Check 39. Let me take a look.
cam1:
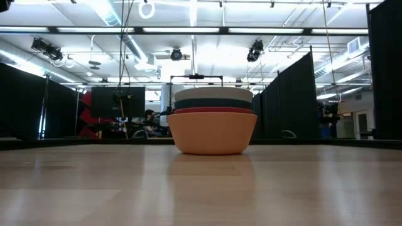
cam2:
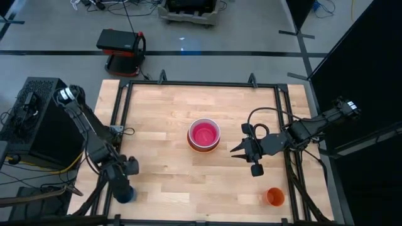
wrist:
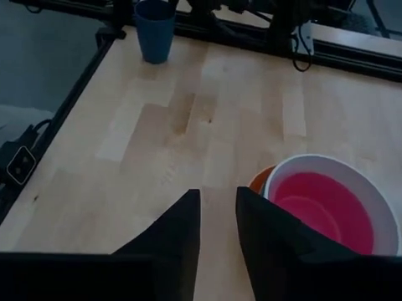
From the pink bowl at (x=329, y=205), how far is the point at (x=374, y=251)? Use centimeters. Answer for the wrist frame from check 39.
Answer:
About 7.4 centimetres.
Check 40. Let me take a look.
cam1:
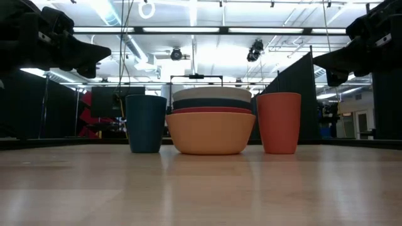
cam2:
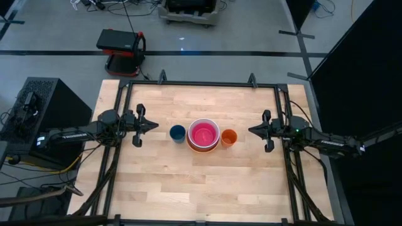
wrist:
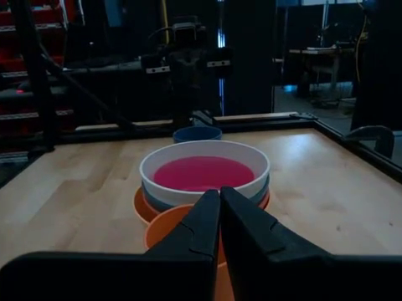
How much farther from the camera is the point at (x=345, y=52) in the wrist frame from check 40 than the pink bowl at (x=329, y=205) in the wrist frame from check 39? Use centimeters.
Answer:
407.5 centimetres.
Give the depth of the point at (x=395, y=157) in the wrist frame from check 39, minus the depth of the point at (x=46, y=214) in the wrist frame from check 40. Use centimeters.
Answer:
9.0 centimetres.
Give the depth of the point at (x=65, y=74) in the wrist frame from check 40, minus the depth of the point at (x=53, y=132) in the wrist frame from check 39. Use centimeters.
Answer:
25.9 centimetres.
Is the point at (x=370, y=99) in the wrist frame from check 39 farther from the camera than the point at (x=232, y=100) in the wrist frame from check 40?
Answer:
No.
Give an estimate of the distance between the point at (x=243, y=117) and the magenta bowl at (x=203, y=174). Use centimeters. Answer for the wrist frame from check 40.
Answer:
About 55.3 centimetres.
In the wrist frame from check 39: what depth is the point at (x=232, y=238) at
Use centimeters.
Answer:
About 37.7 centimetres.
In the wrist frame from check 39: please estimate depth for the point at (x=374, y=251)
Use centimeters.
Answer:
About 30.0 centimetres.
